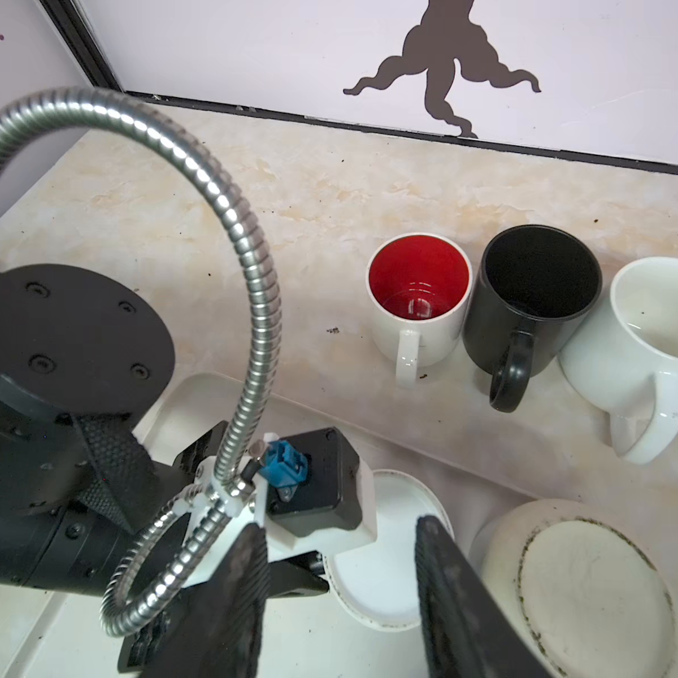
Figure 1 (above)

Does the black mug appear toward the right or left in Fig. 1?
right

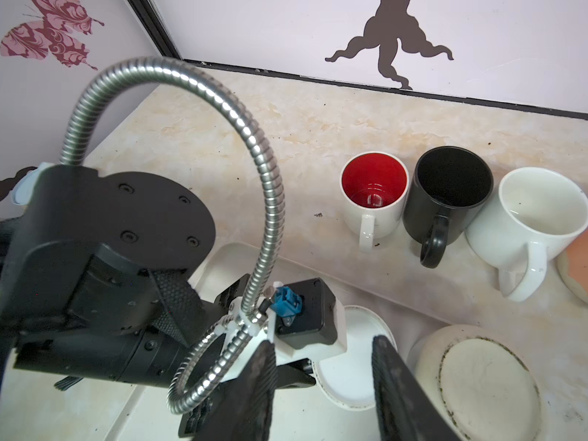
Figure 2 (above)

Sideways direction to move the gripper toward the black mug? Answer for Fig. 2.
right

